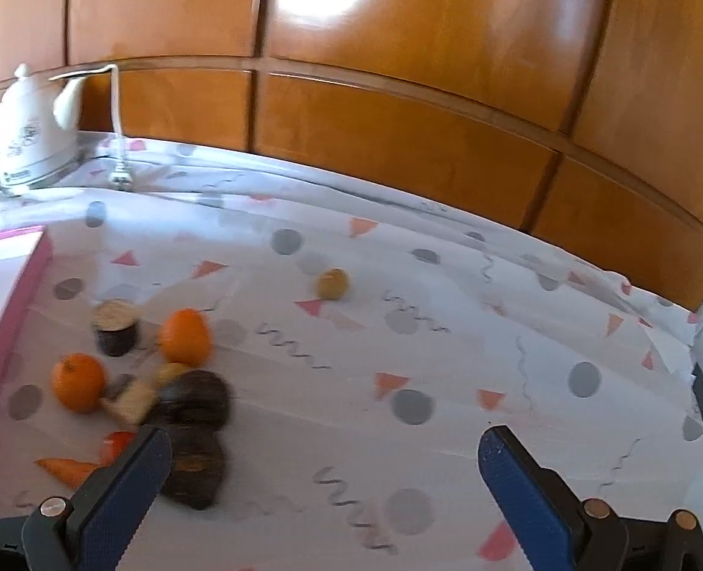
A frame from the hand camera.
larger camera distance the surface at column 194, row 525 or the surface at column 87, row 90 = surface at column 87, row 90
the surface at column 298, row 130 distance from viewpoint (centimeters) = 46.0
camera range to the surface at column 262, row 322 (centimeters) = 29.6
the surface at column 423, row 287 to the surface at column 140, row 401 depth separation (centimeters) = 16.9
